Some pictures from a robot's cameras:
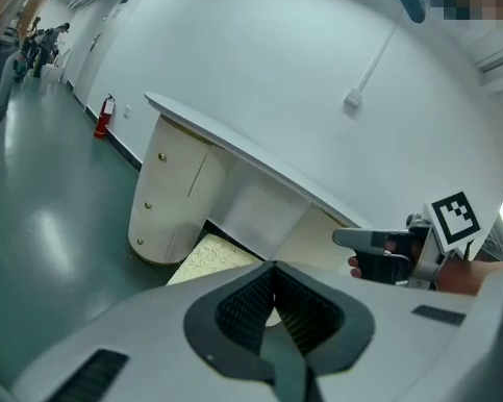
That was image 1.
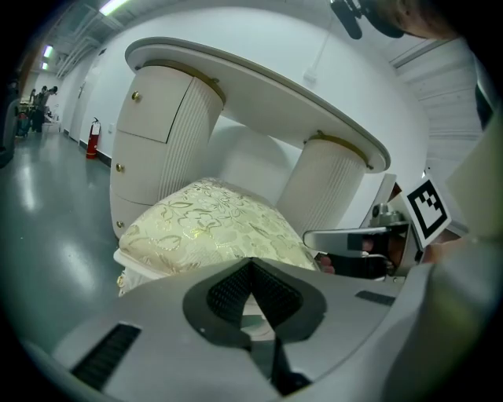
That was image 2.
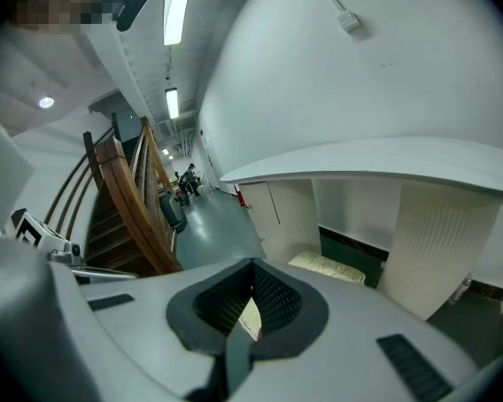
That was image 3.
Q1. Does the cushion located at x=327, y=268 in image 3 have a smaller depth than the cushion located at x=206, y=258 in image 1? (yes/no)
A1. Yes

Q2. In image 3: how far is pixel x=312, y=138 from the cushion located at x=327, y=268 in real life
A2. 768mm

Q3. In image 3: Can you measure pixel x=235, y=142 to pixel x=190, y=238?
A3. 1686mm

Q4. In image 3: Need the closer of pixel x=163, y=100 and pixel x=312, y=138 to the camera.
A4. Pixel x=312, y=138

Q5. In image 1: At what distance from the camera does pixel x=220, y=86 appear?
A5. 954mm

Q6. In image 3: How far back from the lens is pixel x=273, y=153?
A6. 1227mm

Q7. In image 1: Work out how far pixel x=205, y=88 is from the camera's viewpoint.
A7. 989mm

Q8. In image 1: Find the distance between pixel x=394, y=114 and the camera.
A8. 669mm

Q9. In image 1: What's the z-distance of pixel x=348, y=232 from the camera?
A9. 200mm

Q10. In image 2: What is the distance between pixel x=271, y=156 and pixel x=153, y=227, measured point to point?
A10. 777mm

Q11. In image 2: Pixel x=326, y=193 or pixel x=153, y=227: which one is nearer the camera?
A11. Pixel x=153, y=227

